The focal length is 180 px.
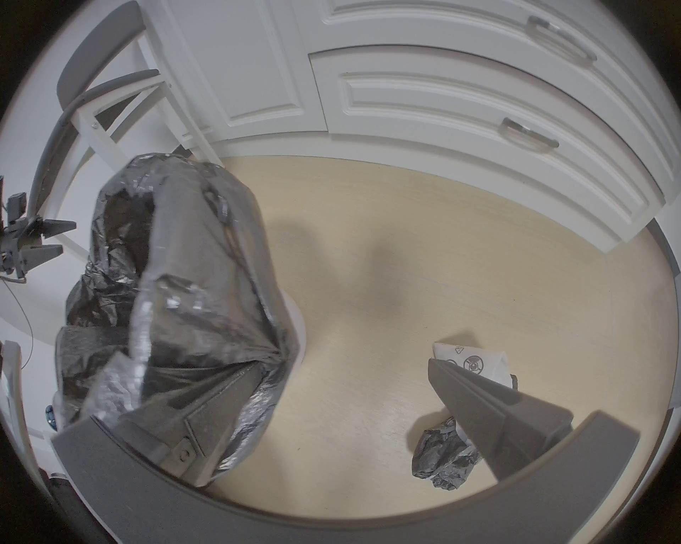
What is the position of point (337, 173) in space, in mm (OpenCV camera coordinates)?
(-9, -243, 419)

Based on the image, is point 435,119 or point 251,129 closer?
point 435,119

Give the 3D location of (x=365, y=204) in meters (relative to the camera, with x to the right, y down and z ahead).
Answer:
(0.051, -0.138, 0.363)

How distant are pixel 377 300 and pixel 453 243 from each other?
0.173 m

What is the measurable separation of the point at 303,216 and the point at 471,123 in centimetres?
37.0

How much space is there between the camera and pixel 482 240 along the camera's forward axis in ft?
0.941

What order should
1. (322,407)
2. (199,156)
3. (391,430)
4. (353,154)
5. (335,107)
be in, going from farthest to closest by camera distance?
(199,156) → (353,154) → (335,107) → (322,407) → (391,430)

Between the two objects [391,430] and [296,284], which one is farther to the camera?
[296,284]

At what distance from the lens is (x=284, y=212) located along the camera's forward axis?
1.292ft

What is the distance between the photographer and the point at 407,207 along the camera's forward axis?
343 millimetres

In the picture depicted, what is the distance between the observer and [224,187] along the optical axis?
9.0 cm

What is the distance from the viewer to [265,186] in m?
0.452

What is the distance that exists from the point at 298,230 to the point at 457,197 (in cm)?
34.1

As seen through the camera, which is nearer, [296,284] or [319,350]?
[319,350]

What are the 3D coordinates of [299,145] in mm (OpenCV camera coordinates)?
(-114, -351, 443)

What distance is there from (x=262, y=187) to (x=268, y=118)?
7.40 inches

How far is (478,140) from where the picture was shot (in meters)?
0.237

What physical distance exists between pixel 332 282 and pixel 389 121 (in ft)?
1.080

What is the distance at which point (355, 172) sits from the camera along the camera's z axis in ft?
1.343

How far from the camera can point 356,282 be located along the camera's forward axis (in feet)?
0.987

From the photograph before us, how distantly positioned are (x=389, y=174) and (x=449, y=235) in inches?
7.87

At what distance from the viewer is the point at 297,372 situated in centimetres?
25.6

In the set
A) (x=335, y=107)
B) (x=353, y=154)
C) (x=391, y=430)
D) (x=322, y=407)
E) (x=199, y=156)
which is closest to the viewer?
(x=391, y=430)
